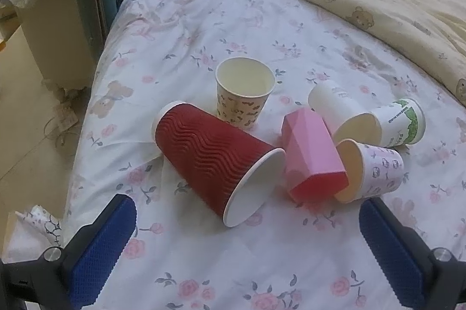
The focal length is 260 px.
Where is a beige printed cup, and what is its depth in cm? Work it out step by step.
Location: (246, 82)
Edge pixels: (215, 77), (265, 102)
Apparent span = sqrt((265 - 215)^2 + (102 - 77)^2) = 56 px
Physical span: about 6.2 cm
Distance = focal length * physical span / apparent span = 260 * 6.2 / 56 = 28.8 cm
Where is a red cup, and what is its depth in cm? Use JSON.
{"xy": [229, 167], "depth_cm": 21.2}
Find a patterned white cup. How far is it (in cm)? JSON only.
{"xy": [374, 171], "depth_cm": 24.8}
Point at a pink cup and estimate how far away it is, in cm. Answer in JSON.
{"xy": [315, 175], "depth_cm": 24.3}
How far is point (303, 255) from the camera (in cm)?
23.8
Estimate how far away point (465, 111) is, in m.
0.408
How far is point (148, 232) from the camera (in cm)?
22.3
